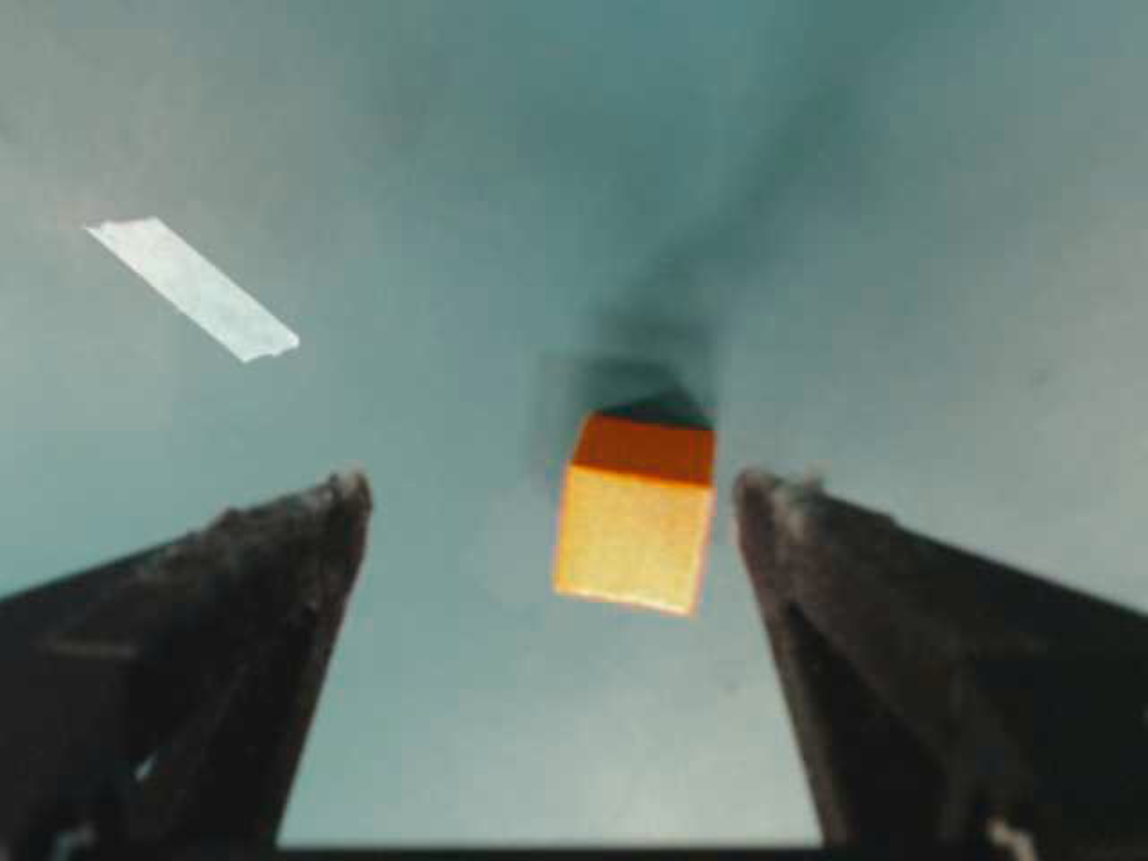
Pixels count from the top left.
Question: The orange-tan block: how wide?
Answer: Just about 2.3 cm.

